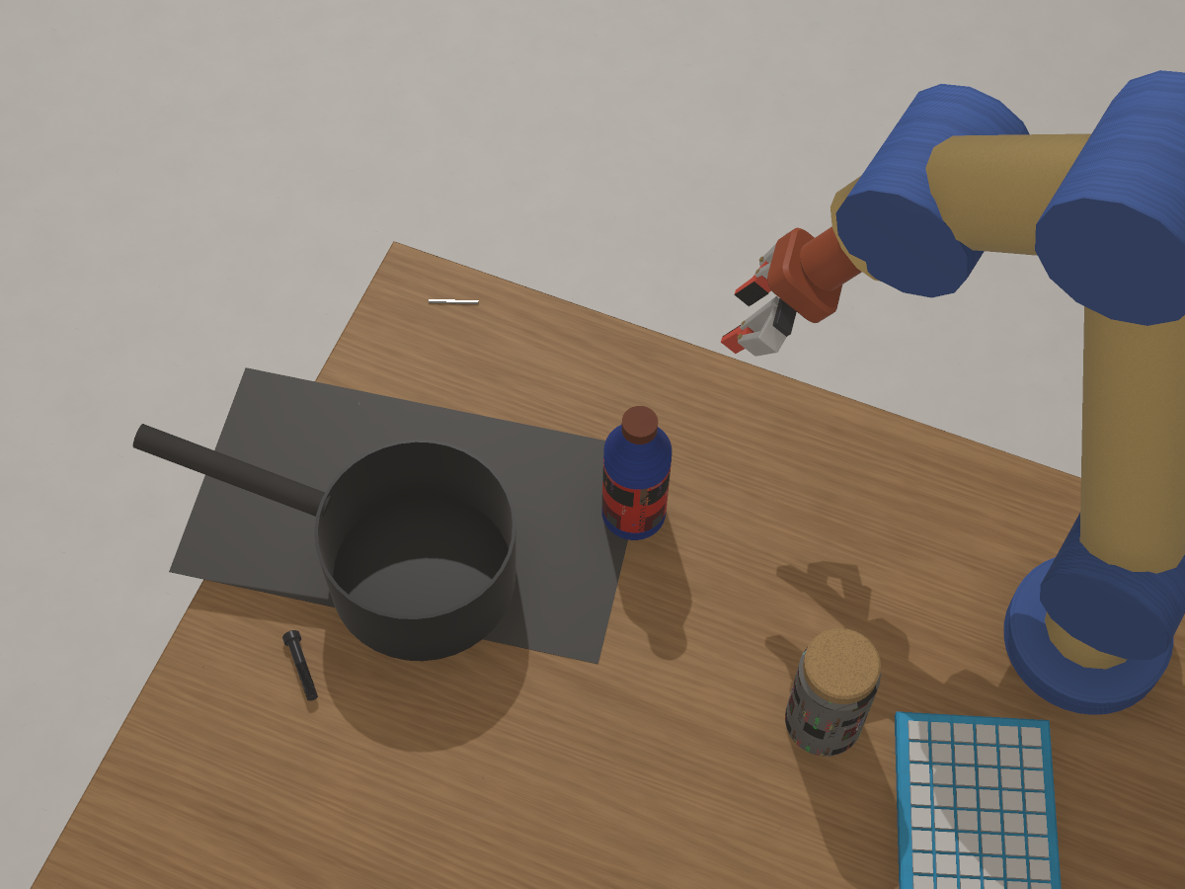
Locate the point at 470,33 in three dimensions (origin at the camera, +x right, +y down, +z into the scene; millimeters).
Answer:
(-189, -638, 2839)

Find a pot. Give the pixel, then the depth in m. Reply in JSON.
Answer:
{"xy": [394, 538], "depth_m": 1.640}

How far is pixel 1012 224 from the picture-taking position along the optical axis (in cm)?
121.2

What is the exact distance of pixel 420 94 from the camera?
9.115ft

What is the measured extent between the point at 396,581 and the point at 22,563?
956 millimetres

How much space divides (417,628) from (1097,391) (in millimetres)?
590

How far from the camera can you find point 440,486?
5.407ft

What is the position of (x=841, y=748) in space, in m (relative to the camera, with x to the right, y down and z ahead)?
(0.209, 0.254, 1.532)

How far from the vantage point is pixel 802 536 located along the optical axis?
165.1 cm

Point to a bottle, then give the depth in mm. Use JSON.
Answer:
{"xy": [636, 475], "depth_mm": 1544}

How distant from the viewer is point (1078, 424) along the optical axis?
250.8cm

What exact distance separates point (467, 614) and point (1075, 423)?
125.6 cm

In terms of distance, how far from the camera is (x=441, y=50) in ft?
9.254

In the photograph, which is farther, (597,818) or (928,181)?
(597,818)

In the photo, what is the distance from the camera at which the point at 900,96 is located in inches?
109.74

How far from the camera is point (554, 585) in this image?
1624 millimetres

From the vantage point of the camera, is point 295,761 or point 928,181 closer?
point 928,181

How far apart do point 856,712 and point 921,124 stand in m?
0.466

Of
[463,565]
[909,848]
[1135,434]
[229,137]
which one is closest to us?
[1135,434]
